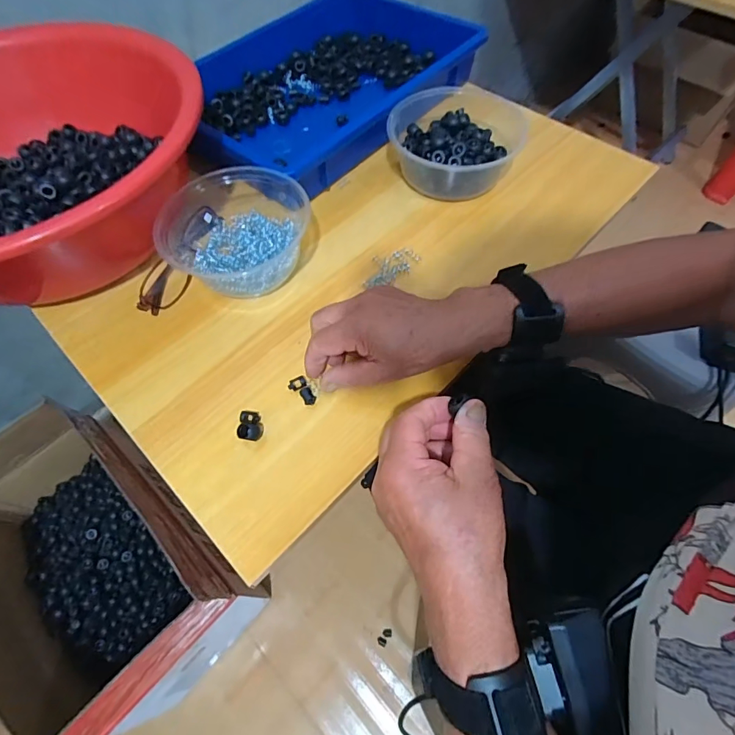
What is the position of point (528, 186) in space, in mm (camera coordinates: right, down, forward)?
(182, -204, 479)

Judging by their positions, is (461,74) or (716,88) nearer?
(461,74)

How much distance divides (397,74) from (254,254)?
362mm

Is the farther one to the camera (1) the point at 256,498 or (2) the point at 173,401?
(2) the point at 173,401

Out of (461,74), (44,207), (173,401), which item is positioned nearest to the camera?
(173,401)

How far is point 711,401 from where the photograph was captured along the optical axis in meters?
0.572

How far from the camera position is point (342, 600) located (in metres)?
0.721

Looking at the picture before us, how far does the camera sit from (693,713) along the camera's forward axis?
17.7 cm

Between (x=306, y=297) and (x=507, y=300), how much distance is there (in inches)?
7.42

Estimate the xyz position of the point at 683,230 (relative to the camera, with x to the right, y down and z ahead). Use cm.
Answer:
(89.3, -38.8, 120.1)

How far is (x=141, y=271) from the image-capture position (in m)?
0.420

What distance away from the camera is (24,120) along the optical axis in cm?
47.0

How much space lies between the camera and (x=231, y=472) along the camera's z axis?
325mm

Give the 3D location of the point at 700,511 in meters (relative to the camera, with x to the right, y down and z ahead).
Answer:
(0.218, 0.094, 0.278)

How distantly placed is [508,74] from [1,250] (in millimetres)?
1378

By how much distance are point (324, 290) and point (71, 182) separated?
0.912 ft

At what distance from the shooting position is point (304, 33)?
60.3 cm

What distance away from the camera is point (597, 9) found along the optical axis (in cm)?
107.8

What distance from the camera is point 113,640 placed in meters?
0.549

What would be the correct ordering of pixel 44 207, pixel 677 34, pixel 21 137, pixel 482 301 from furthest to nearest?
pixel 677 34
pixel 21 137
pixel 44 207
pixel 482 301

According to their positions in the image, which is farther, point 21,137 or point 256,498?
point 21,137

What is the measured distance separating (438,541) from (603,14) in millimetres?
1443

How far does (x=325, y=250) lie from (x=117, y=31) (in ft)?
0.986
